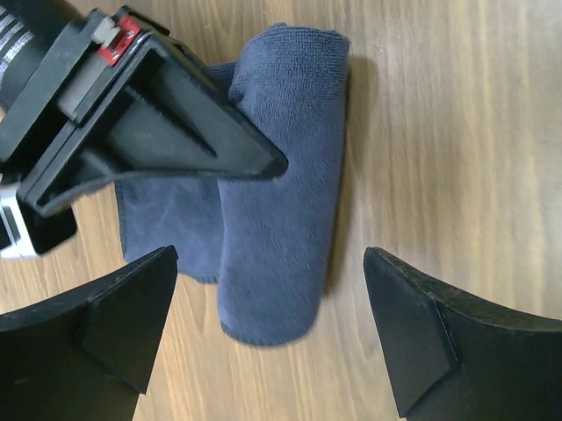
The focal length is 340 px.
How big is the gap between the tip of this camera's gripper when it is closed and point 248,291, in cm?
4.8

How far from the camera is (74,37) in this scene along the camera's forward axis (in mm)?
135

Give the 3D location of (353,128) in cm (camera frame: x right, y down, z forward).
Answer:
(3.8, -4.7, 18.6)

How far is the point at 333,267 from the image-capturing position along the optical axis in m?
0.210

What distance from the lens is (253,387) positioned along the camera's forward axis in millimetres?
263

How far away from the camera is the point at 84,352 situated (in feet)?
0.269

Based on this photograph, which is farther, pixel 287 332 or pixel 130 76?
pixel 287 332

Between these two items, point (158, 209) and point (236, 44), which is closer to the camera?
point (236, 44)

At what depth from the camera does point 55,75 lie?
0.139 metres

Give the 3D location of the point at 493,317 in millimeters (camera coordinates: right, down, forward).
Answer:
(44, 22, 72)

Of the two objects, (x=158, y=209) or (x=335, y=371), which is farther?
(x=158, y=209)

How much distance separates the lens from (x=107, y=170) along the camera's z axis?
0.163 meters

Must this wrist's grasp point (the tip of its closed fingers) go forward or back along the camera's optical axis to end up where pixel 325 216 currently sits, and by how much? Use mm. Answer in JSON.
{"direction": "forward", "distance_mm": 35}

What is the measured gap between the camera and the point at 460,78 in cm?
15.9

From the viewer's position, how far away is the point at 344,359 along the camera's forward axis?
220 mm

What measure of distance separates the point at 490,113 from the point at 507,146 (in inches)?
0.68

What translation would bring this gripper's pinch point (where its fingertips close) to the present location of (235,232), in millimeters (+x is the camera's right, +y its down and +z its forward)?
(-20, -7, 36)

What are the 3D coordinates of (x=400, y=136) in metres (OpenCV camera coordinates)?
(0.060, -0.041, 0.176)

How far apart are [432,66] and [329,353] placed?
17.8 centimetres

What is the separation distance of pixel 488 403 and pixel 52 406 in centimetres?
8.9

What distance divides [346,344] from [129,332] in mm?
149

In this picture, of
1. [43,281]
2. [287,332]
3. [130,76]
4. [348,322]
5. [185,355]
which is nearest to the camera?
[130,76]

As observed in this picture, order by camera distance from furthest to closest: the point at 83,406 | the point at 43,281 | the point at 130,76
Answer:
the point at 43,281 → the point at 130,76 → the point at 83,406

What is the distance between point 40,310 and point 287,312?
0.127 meters

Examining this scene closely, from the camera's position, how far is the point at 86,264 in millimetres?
330

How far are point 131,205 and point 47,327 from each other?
0.224 metres

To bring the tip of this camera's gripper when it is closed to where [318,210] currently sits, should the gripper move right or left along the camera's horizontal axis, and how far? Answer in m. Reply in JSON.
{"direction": "right", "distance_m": 0.024}
